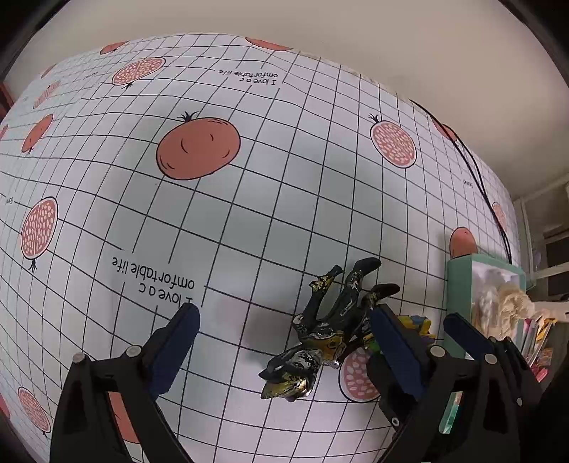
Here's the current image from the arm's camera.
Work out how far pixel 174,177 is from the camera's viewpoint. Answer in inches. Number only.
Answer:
5.3
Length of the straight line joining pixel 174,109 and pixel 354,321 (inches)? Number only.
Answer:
8.5
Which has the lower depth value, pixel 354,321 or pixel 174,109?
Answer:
pixel 354,321
